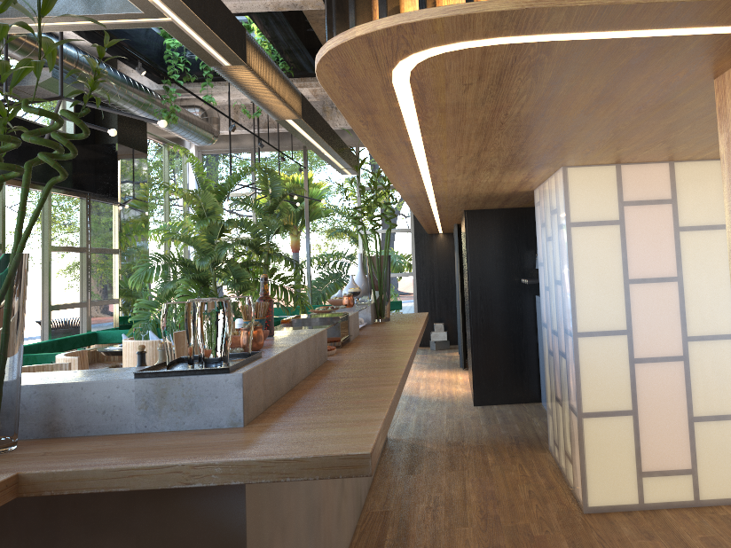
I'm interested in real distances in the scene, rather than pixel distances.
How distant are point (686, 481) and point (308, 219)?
1085cm

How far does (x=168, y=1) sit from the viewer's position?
239 centimetres

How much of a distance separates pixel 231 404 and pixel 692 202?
3.26 meters

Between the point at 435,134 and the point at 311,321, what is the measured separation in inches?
61.0

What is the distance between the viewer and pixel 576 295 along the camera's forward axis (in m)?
4.59

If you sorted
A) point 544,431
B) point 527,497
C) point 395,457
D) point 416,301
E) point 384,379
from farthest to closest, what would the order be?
point 416,301 → point 544,431 → point 395,457 → point 527,497 → point 384,379

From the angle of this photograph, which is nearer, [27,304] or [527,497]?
[527,497]

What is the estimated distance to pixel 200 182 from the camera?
11.5 metres

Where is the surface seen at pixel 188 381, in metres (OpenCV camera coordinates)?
(-0.50, 0.30, 2.38)

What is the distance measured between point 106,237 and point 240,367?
29.0 ft

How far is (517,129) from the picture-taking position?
3196mm

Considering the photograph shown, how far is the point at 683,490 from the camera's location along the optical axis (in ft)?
14.9

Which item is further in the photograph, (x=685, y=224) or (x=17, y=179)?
(x=17, y=179)

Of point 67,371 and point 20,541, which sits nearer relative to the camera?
point 20,541

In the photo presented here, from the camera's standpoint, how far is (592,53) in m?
2.01

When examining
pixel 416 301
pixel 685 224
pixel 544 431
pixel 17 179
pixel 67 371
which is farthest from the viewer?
pixel 416 301

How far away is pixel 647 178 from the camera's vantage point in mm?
4536

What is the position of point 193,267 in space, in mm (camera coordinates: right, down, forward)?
(-2340, -115, 11315)

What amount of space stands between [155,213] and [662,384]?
33.8 feet

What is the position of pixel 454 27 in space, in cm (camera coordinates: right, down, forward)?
(20, -57, 176)

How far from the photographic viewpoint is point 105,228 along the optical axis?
1079 centimetres

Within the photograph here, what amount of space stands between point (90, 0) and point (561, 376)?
3.79m

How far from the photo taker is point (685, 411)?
4.54 m
